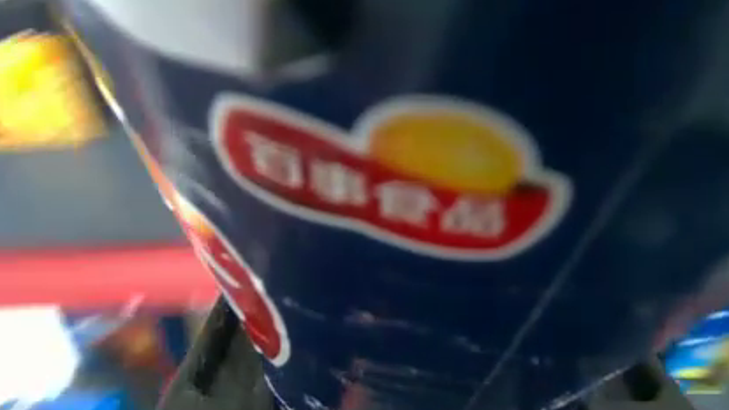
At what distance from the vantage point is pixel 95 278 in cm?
34.7

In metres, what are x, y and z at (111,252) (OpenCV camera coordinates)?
(-0.153, 0.029, 0.343)

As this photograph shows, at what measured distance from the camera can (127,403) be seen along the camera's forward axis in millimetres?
630

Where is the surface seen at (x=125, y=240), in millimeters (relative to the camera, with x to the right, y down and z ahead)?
(-144, 21, 343)

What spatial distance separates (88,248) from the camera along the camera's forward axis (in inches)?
13.43

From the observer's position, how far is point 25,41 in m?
0.36

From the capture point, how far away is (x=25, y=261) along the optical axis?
341mm

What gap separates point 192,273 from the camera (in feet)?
1.15

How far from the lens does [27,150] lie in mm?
390

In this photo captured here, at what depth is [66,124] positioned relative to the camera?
15.76 inches

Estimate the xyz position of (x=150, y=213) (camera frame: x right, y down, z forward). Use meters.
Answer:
(-0.132, 0.006, 0.354)

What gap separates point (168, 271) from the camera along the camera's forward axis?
13.73 inches
